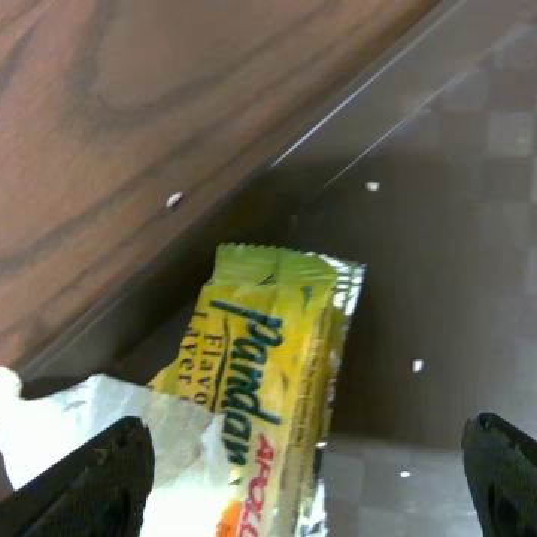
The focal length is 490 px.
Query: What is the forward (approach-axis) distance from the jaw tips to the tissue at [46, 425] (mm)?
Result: 28 mm from the fingertips.
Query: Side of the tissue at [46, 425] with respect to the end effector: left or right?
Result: Left for the tissue at [46, 425].
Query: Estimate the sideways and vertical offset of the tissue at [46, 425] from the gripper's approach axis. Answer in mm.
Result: It's 69 mm to the left and 23 mm down in the gripper's frame.
